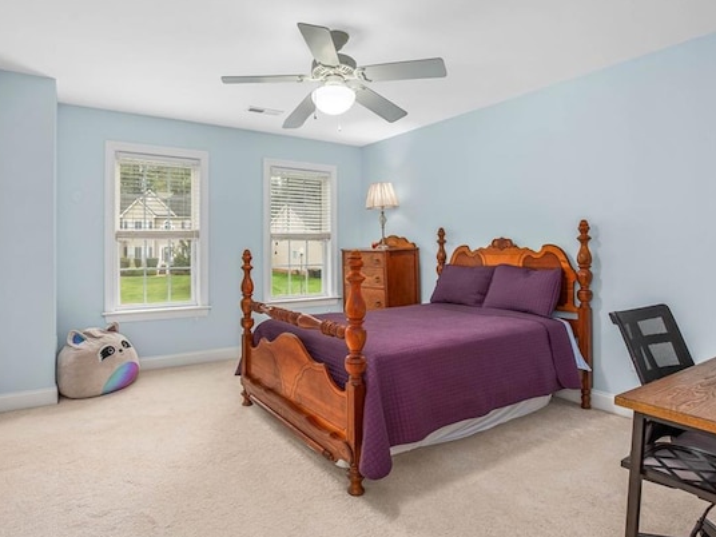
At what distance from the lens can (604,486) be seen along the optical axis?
7.50 feet

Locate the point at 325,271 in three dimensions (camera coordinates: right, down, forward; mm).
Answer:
(-411, 43, 5635)

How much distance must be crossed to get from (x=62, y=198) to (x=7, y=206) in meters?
0.77

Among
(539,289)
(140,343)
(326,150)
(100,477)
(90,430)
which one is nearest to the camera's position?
(100,477)

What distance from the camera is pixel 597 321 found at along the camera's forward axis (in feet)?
11.3

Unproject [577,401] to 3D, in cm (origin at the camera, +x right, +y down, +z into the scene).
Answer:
(165, 101, 354)

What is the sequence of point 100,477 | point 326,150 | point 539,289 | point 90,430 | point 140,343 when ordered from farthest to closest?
point 326,150
point 140,343
point 539,289
point 90,430
point 100,477

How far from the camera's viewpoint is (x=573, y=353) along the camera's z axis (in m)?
3.31

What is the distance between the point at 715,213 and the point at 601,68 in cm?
128

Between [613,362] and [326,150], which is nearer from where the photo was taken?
[613,362]

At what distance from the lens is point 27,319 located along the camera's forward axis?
128 inches

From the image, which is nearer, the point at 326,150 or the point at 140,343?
the point at 140,343

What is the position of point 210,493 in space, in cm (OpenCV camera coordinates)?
(-71, 108, 214)

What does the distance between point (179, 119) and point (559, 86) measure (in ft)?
11.2

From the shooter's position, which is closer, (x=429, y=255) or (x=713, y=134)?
(x=713, y=134)

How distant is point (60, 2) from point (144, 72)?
3.06 ft

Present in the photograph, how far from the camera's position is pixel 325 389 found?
2418 millimetres

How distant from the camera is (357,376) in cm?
216

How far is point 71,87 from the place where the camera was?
3.54 m

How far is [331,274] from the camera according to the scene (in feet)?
18.4

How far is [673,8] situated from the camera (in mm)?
2584

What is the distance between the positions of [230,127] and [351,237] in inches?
75.8

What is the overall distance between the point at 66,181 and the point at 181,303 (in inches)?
60.1
